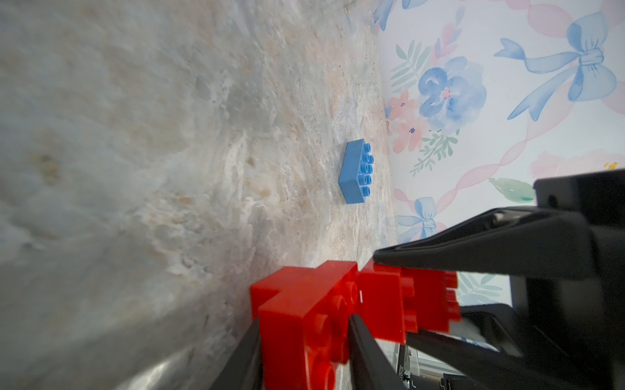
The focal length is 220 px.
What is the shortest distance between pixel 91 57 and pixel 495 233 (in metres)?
0.148

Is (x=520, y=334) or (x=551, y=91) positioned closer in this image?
(x=520, y=334)

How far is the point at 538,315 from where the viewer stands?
11.4 centimetres

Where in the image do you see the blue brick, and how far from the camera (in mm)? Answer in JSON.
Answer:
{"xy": [355, 172], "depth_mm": 214}

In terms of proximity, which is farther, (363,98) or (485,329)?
(363,98)

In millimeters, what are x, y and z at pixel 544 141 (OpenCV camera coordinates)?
(490, -111, 453)

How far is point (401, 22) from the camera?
50.7 centimetres

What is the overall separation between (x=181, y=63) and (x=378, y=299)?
127 millimetres

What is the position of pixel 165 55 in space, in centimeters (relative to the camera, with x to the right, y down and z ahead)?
(-5.1, -4.8, 7.8)

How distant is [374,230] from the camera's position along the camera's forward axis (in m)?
0.332

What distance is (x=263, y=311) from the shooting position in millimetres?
78

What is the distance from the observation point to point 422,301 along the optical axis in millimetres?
111

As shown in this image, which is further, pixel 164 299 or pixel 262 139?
pixel 262 139

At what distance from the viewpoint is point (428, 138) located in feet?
1.752

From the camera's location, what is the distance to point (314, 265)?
6.31 inches

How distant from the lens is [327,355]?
0.080m

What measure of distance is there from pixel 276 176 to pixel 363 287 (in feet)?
0.241

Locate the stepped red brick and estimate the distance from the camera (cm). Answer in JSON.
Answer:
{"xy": [405, 304], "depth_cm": 11.0}

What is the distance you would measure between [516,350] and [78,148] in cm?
17.9
